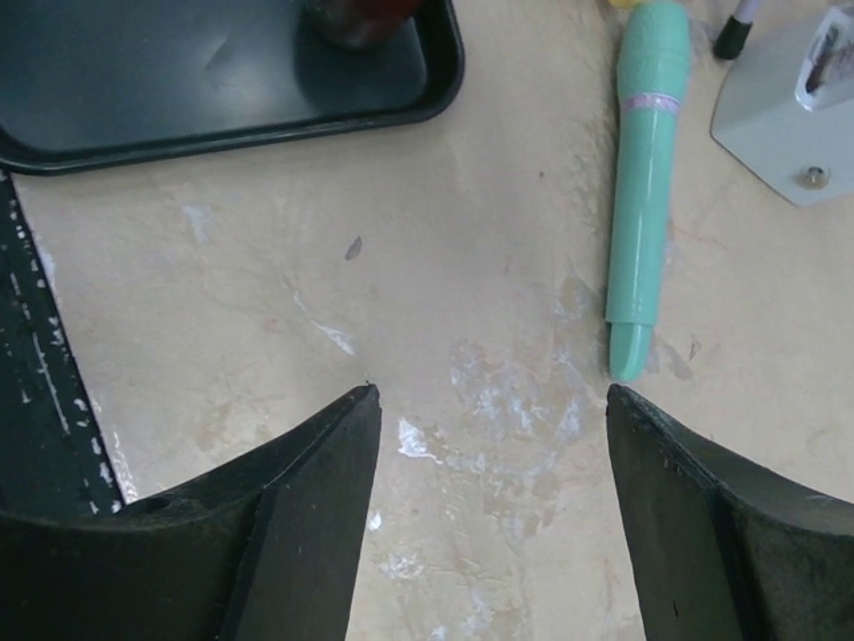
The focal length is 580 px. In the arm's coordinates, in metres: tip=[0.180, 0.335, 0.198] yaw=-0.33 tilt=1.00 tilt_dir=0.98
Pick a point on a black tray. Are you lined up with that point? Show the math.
Black tray: at (72, 86)
Spot straight below the gripper: (368, 419)
Gap right in the picture ≈ -0.146 m
Gap up in the picture ≈ 0.157 m
Picture right, in the arm's axes = (cos(yaw), sin(yaw)) = (cos(-0.33), sin(-0.33)) = (0.946, -0.324)
Picture up, in the arm's axes = (-sin(yaw), cos(yaw)) = (0.324, 0.946)
Move = gap right · picture right + gap up · picture up = -0.146 · (0.946, -0.324) + 0.157 · (0.324, 0.946) = (-0.087, 0.196) m
Target = tip + move = (0.180, 0.335) + (-0.087, 0.196) = (0.093, 0.531) m
Length of the move = √((-0.087)² + 0.196²) = 0.214 m
Lined up (within 0.02 m)? 0.214 ≥ 0.02, so no
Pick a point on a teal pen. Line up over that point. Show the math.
Teal pen: at (654, 66)
Spot straight below the gripper: (368, 419)
Gap right in the picture ≈ 0.154 m
Gap up in the picture ≈ 0.209 m
Picture right, in the arm's axes = (cos(yaw), sin(yaw)) = (cos(-0.33), sin(-0.33)) = (0.946, -0.324)
Picture up, in the arm's axes = (-sin(yaw), cos(yaw)) = (0.324, 0.946)
Move = gap right · picture right + gap up · picture up = 0.154 · (0.946, -0.324) + 0.209 · (0.324, 0.946) = (0.213, 0.148) m
Target = tip + move = (0.180, 0.335) + (0.213, 0.148) = (0.393, 0.483) m
Length of the move = √(0.213² + 0.148²) = 0.259 m
Lined up before moving (within 0.02 m)? 0.259 ≥ 0.02, so no
